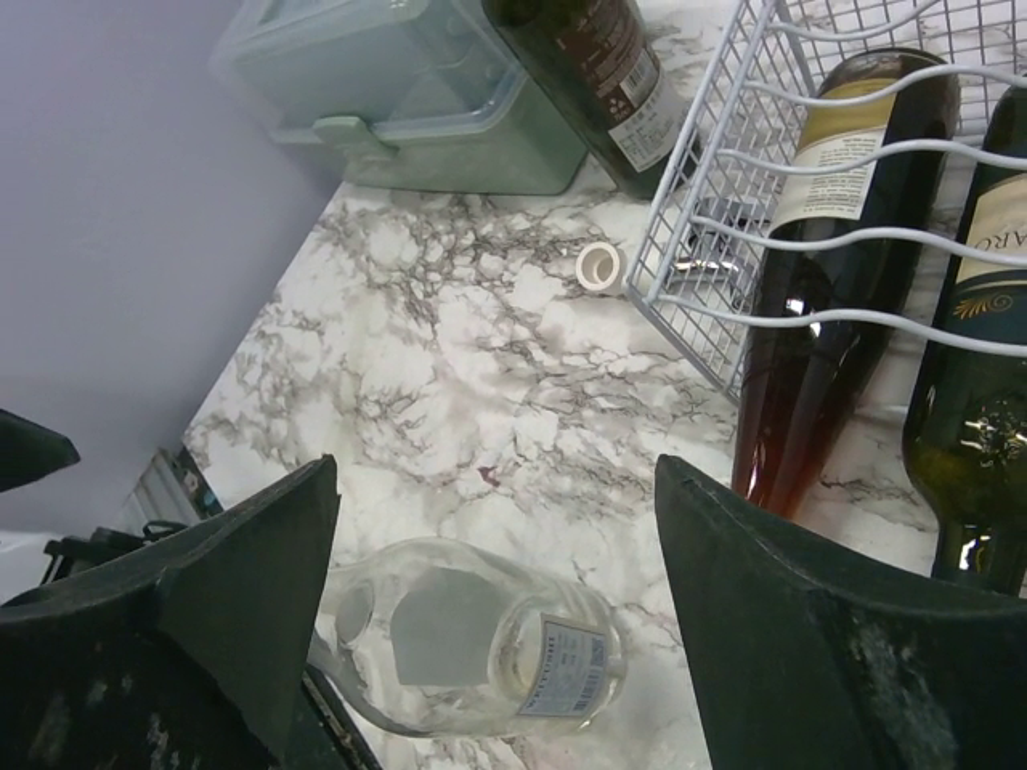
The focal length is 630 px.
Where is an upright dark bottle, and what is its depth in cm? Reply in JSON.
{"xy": [602, 66], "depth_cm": 39.5}
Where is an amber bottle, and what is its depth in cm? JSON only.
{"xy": [795, 387], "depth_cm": 30.5}
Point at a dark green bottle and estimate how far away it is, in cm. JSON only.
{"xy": [971, 417], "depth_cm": 24.8}
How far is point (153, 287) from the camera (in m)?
0.789
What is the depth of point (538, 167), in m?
0.530
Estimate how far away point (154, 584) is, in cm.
7.7
